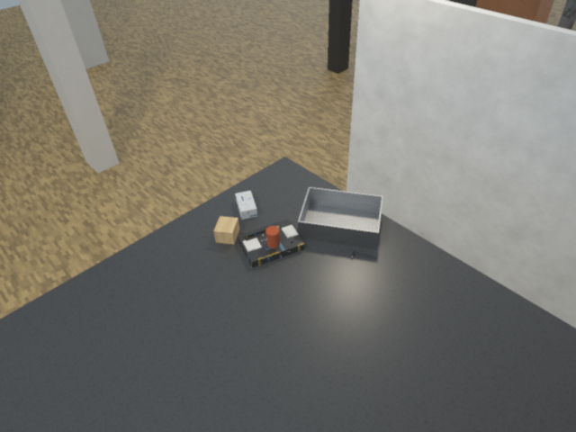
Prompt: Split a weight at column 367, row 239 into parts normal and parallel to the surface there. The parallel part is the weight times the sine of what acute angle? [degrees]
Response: 90

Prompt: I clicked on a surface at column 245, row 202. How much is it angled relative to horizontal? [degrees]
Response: 0

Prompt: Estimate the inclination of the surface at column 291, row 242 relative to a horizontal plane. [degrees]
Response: 1

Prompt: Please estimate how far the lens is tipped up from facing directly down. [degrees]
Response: 47

